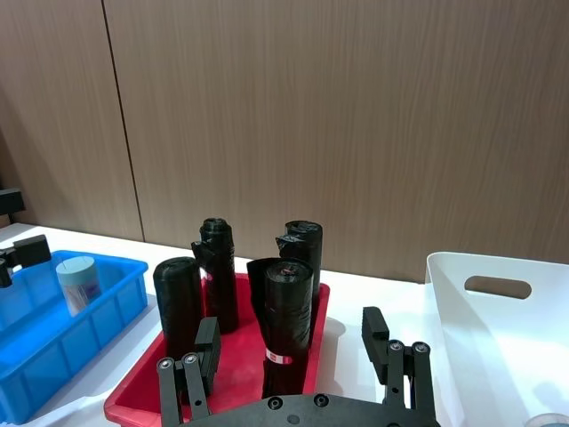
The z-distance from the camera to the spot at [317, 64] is 0.531 meters.
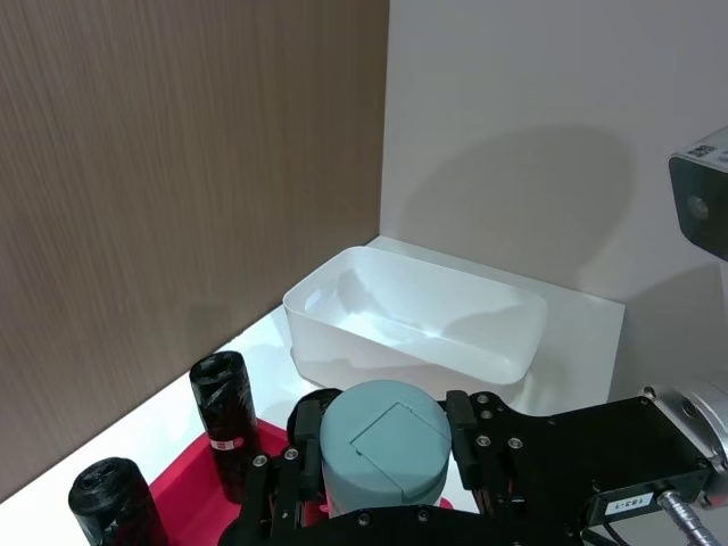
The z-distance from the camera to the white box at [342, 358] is 0.532 meters.
